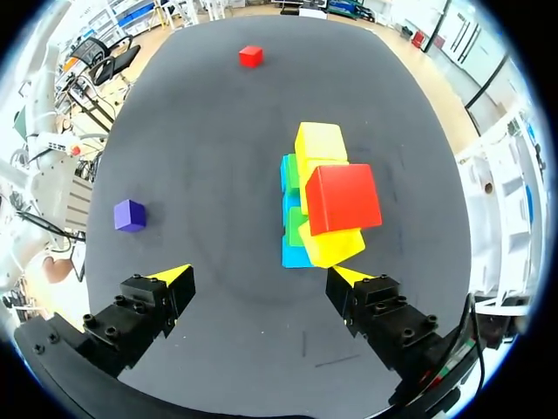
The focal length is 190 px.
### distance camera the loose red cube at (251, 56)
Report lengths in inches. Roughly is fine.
The loose red cube at (251, 56) sits about 9 in away.

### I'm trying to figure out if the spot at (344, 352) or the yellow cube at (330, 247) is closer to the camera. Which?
The yellow cube at (330, 247), I think.

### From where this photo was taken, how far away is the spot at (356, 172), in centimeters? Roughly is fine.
I'd estimate 8 cm.

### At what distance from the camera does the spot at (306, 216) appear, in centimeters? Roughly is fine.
Depth: 13 cm.

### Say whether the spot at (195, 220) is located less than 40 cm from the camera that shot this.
yes

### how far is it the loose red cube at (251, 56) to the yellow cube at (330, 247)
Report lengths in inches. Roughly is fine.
12 in

